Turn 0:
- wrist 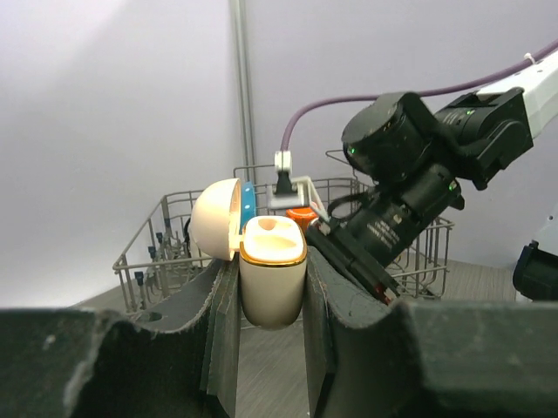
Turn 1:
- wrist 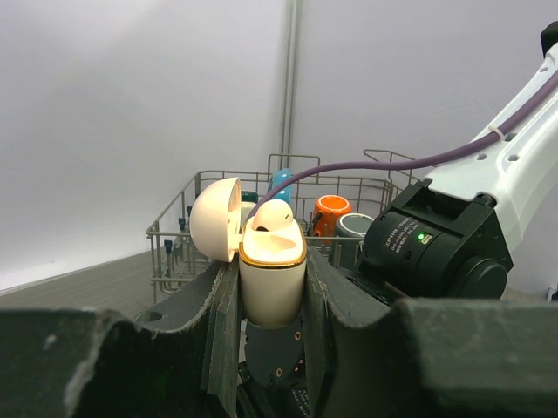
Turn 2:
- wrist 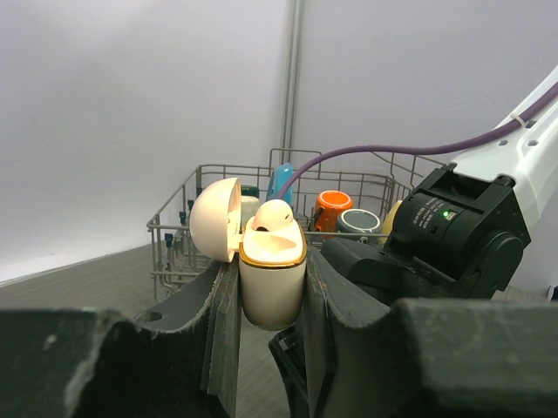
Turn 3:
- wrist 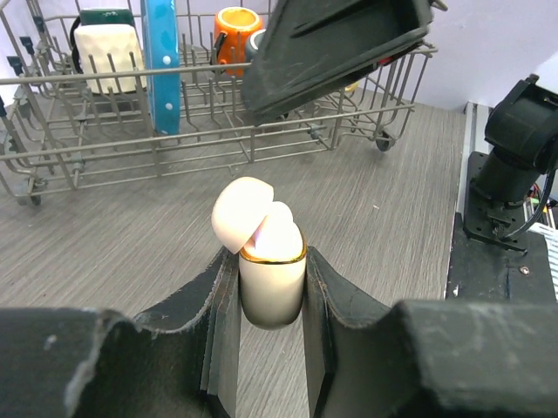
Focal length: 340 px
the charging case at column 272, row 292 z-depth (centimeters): 11
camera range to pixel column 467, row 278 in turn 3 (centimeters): 36
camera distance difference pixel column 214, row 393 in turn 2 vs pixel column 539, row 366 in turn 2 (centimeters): 5
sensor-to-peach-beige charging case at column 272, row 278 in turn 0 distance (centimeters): 11
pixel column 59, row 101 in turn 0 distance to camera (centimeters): 63
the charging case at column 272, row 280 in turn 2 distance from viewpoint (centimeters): 11
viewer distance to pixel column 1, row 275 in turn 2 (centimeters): 60
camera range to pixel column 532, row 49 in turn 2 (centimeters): 63
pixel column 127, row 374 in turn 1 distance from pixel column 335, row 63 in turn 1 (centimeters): 97
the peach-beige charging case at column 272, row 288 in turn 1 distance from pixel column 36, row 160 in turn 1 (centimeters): 66
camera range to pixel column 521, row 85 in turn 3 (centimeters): 37
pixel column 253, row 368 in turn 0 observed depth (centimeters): 47
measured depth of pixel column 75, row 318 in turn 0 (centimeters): 3
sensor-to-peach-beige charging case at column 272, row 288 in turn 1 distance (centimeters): 11
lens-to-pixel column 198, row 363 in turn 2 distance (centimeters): 6
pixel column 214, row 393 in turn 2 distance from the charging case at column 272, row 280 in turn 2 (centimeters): 4
